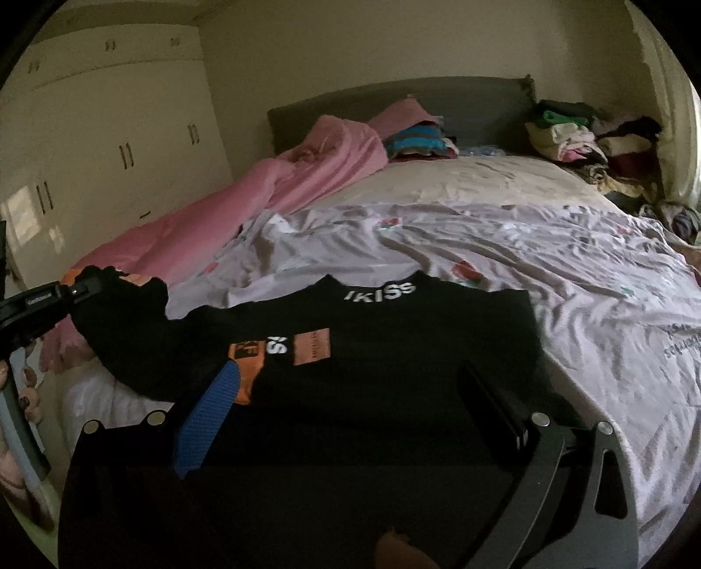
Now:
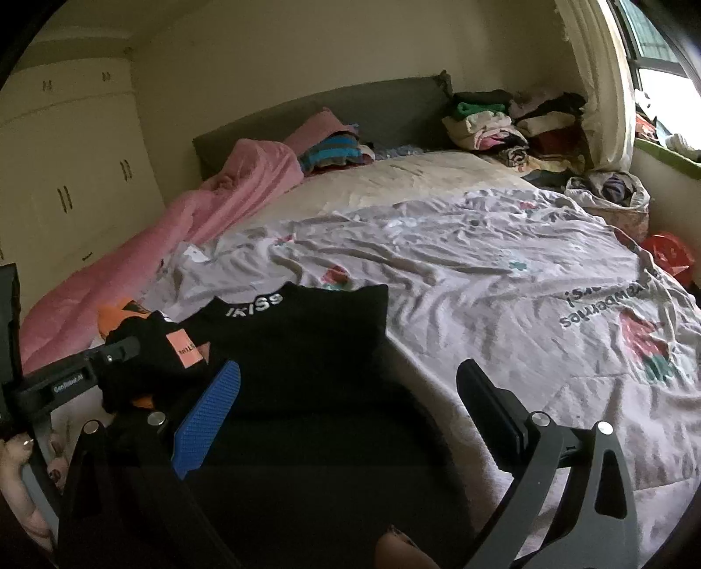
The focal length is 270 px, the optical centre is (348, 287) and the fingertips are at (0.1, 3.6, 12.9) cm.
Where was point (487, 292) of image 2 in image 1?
[610, 314]
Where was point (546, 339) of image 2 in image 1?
[656, 367]
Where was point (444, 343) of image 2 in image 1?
[585, 360]
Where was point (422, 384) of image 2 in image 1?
[580, 399]
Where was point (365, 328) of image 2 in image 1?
[520, 335]
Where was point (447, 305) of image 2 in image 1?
[580, 321]
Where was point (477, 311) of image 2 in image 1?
[605, 331]
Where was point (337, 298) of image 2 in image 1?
[478, 297]
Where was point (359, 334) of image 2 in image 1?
[513, 340]
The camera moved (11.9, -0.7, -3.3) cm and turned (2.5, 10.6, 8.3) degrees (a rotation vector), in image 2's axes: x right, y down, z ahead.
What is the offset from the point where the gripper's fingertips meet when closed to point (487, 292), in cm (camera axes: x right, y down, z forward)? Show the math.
Same point in image 1: (610, 314)
Lens distortion: too large to triangulate
Estimated depth ~ 31.4 cm
Right of the camera ~ 18.0 cm
Down from the camera ~ 0.7 cm
From the fingertips = (right, down, depth) - fingertips = (18.0, 0.7, 31.4) - (0.1, 3.6, 12.9) = (17.9, -2.9, 18.5) cm
Between the fingers? no
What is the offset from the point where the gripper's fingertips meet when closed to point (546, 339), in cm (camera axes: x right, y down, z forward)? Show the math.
Same point in image 1: (656, 367)
Lens distortion: too large to triangulate
Estimated depth ~ 22.4 cm
Right of the camera ~ 21.0 cm
Down from the camera ~ 5.6 cm
From the fingertips = (right, down, depth) - fingertips = (21.0, 5.6, 22.4) - (0.1, 3.6, 12.9) = (20.9, 2.0, 9.5) cm
Between the fingers? no
